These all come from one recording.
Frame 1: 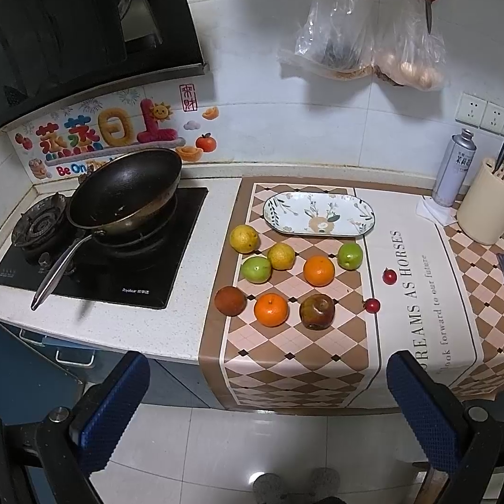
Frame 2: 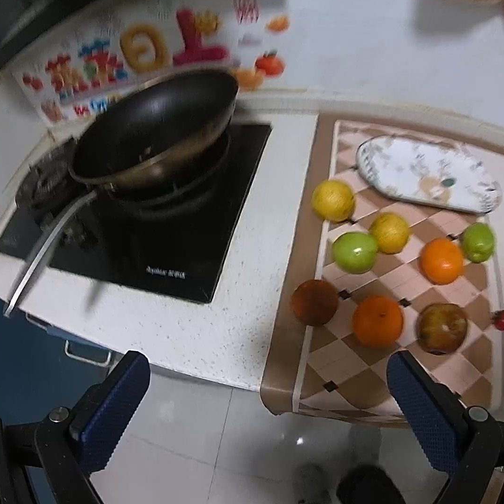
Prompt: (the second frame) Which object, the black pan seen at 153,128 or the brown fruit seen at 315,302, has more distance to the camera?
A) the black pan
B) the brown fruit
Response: A

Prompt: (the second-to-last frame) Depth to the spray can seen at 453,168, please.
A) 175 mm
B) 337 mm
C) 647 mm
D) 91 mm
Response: C

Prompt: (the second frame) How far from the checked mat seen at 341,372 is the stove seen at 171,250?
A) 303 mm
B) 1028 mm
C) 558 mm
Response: A

